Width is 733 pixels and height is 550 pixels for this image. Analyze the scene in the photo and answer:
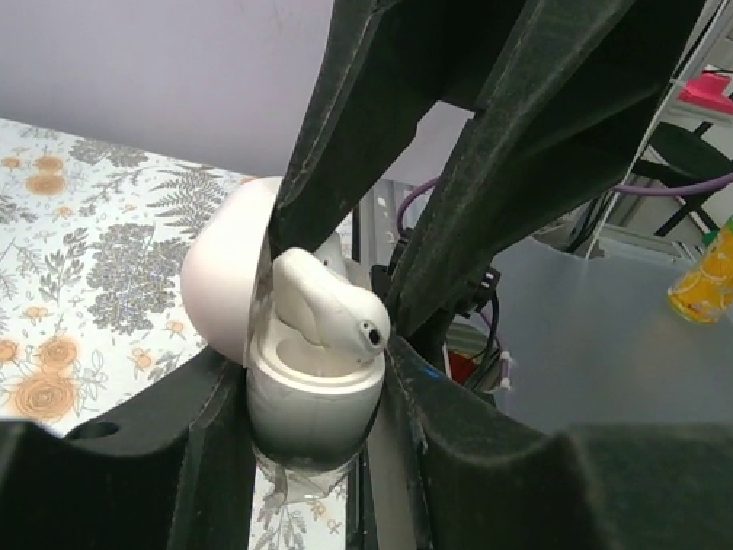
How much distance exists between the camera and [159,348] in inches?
18.63

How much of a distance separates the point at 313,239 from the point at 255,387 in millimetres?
39

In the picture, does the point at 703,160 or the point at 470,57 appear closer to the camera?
the point at 470,57

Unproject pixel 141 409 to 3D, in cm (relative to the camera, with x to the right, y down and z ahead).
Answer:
(-3.3, 2.0, 8.1)

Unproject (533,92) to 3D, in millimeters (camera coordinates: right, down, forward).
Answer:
(28, -31, 98)

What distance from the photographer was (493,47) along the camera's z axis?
148 millimetres

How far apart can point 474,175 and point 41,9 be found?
0.71 meters

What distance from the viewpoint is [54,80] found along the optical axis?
669 millimetres

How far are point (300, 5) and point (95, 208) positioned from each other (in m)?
0.32

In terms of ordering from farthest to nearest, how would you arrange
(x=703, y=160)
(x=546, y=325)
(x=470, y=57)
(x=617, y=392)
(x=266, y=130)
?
(x=703, y=160), (x=266, y=130), (x=546, y=325), (x=617, y=392), (x=470, y=57)

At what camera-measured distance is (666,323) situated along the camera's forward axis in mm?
732

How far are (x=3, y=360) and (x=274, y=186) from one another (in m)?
0.41

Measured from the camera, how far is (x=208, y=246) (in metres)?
0.10

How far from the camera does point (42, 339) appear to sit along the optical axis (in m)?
0.44

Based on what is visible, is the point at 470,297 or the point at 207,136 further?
the point at 207,136

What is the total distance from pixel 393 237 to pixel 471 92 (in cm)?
53.7

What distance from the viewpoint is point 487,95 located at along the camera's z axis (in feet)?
0.33

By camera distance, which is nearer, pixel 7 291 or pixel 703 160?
pixel 7 291

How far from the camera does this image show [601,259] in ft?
2.64

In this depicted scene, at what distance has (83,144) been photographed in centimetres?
66.0

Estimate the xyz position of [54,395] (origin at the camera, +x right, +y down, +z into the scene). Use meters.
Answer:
(-0.234, 0.090, 0.411)

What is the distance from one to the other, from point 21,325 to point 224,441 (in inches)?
17.87

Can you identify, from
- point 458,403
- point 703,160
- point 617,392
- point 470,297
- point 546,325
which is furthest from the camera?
point 703,160
